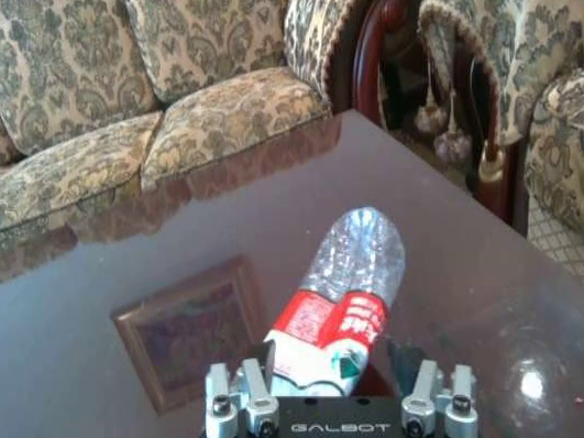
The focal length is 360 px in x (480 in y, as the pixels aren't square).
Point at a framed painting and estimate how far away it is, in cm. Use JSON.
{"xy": [198, 324], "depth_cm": 32.1}
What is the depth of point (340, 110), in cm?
98.4
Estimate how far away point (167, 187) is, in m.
0.58
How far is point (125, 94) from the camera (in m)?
1.35
